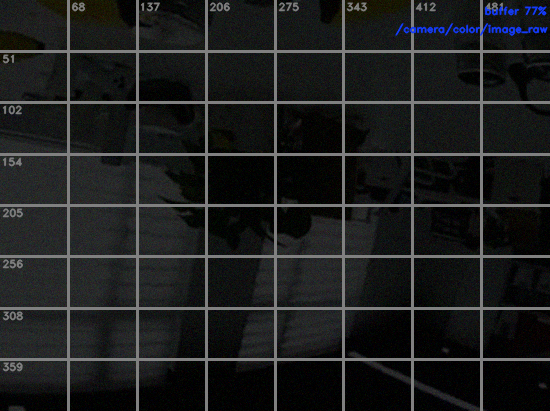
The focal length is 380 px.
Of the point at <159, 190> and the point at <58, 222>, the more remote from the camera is the point at <159, 190>.
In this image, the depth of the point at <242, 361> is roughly 332 centimetres.
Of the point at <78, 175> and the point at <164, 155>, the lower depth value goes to the point at <78, 175>.
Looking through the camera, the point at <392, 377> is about 343 centimetres away.
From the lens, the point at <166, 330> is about 270 centimetres away.
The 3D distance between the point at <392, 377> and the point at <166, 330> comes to 228 centimetres.
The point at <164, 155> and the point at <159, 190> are 24 centimetres apart.
